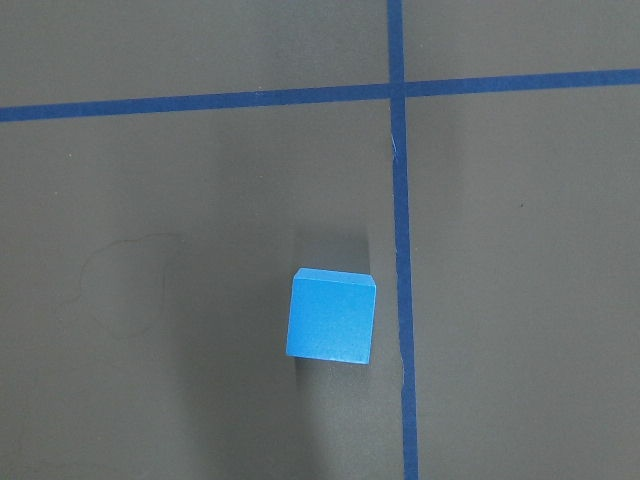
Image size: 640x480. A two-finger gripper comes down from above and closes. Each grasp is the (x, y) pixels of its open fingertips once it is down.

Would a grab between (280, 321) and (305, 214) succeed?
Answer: No

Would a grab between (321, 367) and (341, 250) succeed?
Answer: Yes

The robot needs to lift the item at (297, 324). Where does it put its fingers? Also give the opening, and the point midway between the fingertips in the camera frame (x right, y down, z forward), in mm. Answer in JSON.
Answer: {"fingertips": [[277, 304], [385, 314]], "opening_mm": 73, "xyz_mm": [8, 48, 308]}

